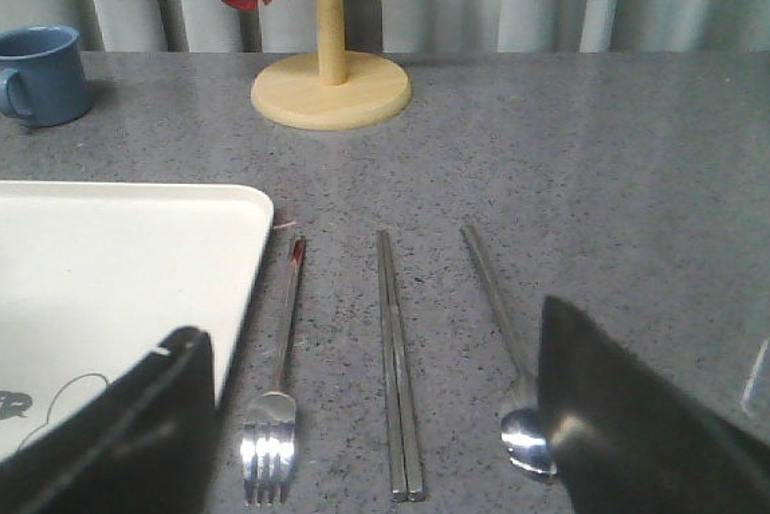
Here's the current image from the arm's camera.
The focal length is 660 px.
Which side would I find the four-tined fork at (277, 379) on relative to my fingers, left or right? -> Left
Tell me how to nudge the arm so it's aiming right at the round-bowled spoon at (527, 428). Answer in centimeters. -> 7.2 cm right, then 14.7 cm down
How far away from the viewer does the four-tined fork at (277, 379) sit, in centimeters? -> 34.0 cm
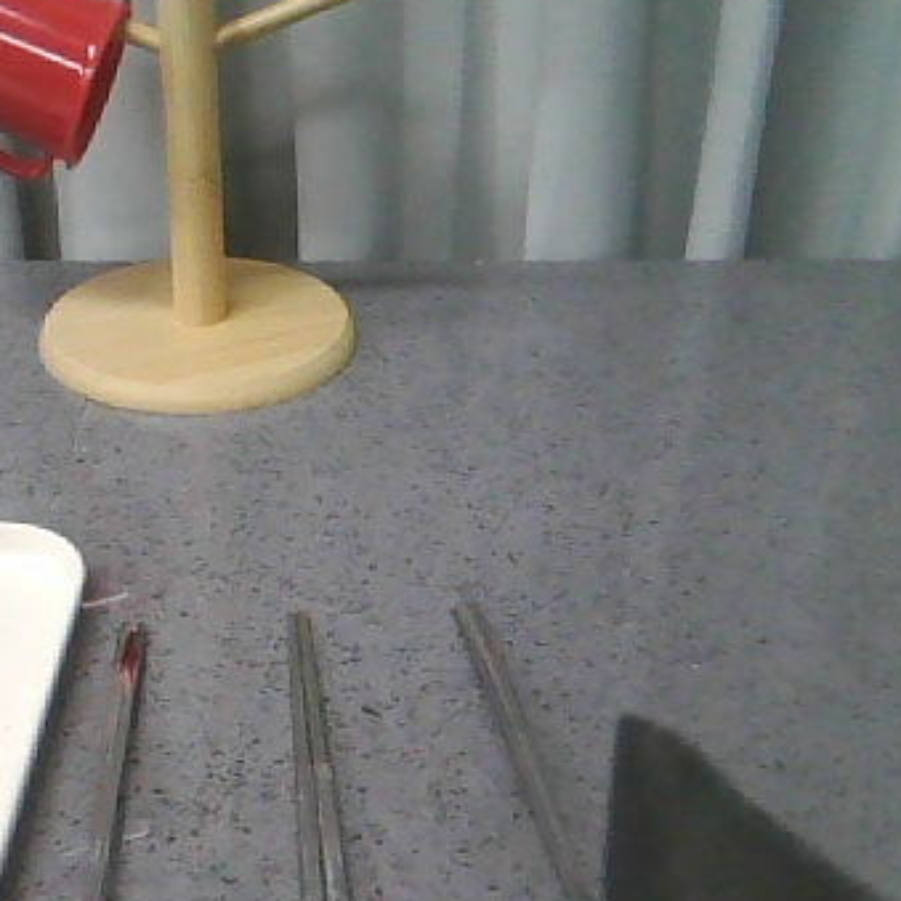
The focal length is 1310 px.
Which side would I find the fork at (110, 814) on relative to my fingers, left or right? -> Left
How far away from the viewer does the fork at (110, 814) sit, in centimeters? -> 37.0 cm
